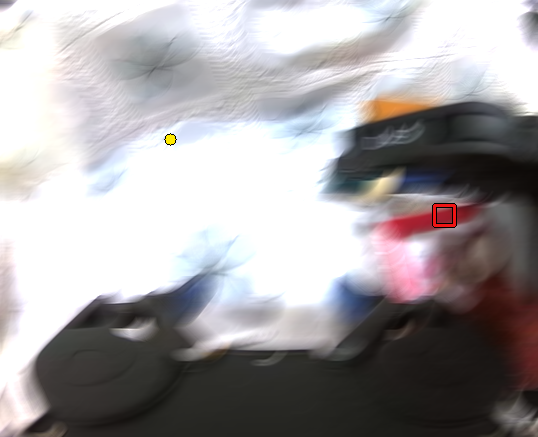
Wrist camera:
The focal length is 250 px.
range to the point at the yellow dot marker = 26.5 centimetres
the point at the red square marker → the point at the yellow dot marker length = 27.7 centimetres
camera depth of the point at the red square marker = 12.9 centimetres
